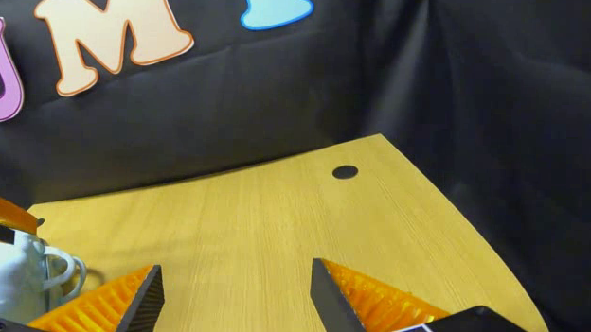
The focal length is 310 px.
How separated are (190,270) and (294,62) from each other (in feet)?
1.762

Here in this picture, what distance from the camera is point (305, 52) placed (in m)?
0.654

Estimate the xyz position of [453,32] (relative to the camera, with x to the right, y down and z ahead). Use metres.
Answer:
(0.451, -0.386, 0.670)

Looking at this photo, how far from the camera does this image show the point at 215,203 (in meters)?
0.618

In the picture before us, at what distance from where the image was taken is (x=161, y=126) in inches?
25.59

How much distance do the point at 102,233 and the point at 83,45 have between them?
50.0 cm

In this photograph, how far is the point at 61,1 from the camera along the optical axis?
17.89 inches

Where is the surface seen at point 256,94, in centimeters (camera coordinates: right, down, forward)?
(-8.7, -18.6, 66.9)

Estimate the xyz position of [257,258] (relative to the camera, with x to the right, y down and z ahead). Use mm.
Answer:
(-56, 170, 464)

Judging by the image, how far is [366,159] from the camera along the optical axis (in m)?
0.680

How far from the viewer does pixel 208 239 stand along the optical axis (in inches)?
20.41

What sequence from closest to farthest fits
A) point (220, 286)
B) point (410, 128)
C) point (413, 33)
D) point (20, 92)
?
point (220, 286)
point (20, 92)
point (413, 33)
point (410, 128)

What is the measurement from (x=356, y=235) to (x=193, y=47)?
54.2 cm

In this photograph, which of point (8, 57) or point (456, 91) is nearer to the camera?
point (8, 57)

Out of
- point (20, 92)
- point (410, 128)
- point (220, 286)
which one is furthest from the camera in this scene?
point (410, 128)

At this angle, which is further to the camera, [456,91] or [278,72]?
[456,91]

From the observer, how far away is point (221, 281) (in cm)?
42.7

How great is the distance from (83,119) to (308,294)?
652 mm

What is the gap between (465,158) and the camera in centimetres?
83.7

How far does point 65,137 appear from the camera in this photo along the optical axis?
59.6cm

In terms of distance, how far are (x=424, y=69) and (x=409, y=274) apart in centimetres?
62.5

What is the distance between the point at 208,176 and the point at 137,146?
19.7 centimetres

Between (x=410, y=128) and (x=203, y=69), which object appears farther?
(x=410, y=128)
